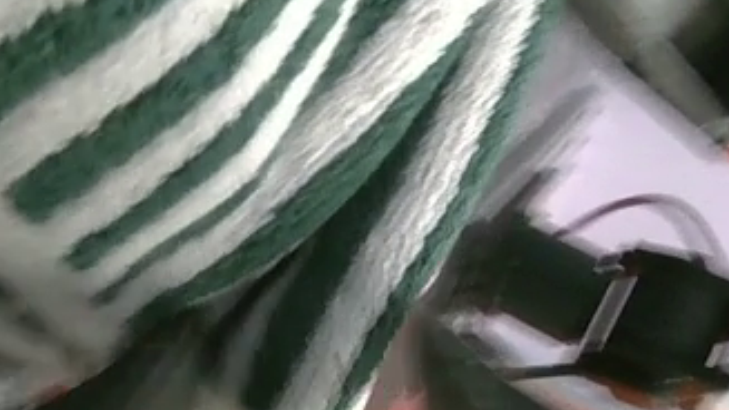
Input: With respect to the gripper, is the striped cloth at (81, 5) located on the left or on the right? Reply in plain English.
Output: Aligning the TCP with the striped cloth requires a shift to the left.
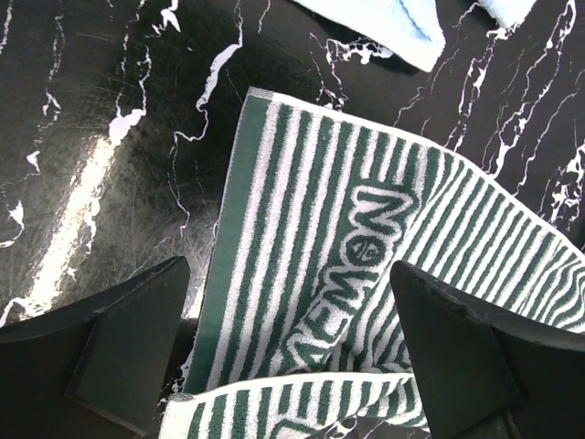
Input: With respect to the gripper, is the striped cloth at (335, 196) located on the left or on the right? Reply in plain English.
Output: Aligning the TCP with the striped cloth requires a shift to the right.
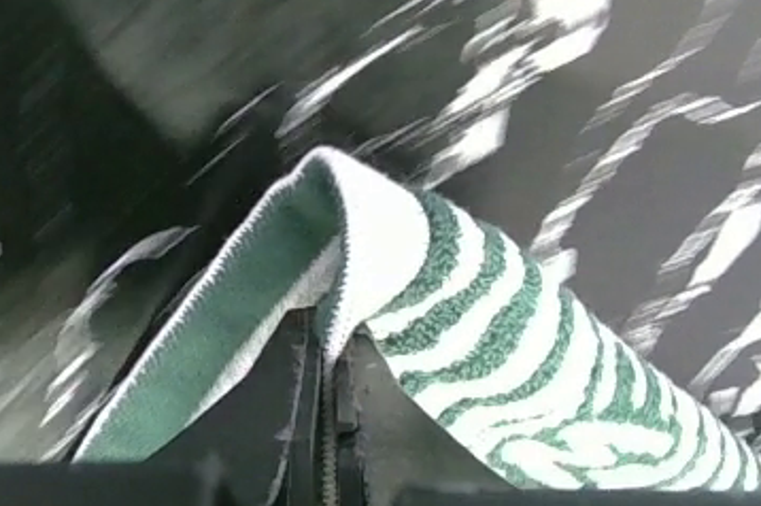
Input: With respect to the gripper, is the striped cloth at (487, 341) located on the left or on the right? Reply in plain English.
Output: Aligning the TCP with the striped cloth requires a shift to the right.
